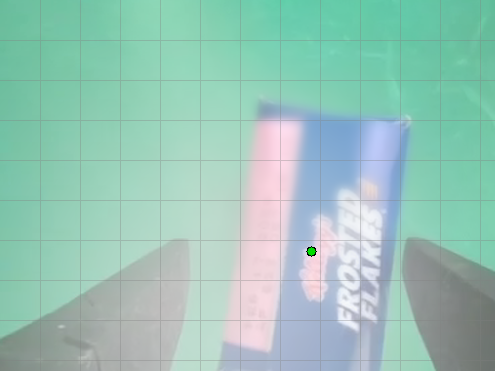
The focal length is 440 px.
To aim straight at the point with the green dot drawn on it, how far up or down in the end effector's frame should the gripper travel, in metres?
0.005 up
